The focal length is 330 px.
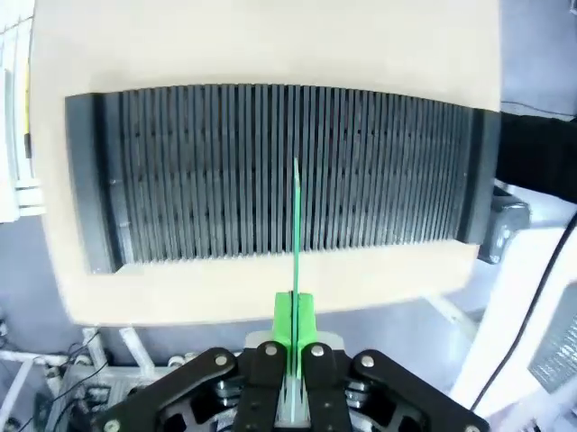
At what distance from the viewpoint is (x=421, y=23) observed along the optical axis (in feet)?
1.029

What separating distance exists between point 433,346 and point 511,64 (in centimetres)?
182.5

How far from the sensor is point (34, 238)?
1.122m

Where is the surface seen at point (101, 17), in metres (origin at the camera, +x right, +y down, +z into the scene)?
(-0.190, -0.212, 0.240)

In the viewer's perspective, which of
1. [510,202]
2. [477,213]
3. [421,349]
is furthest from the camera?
[421,349]

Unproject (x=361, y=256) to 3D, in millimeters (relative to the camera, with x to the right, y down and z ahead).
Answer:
(93, 40, 399)

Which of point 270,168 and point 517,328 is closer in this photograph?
point 270,168

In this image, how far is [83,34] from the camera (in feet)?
0.791

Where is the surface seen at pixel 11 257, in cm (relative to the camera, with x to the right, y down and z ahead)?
(-129.8, 15.5, 110.8)

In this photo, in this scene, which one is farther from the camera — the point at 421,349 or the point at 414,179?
the point at 421,349

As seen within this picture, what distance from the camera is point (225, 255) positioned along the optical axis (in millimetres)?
341

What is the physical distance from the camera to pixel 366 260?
404 millimetres

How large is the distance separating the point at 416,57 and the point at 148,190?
1.108 ft

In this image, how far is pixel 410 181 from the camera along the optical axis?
35.8 cm

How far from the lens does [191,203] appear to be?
0.310 m

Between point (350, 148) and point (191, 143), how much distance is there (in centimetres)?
16.1

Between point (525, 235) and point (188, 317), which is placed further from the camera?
point (525, 235)

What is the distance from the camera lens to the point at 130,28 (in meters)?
0.253

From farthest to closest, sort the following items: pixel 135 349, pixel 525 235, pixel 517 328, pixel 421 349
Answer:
pixel 421 349 → pixel 135 349 → pixel 517 328 → pixel 525 235

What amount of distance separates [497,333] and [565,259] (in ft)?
0.879

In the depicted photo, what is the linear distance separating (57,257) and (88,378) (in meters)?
1.285

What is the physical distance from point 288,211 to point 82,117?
8.82 inches

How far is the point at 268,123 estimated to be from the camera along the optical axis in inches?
11.80
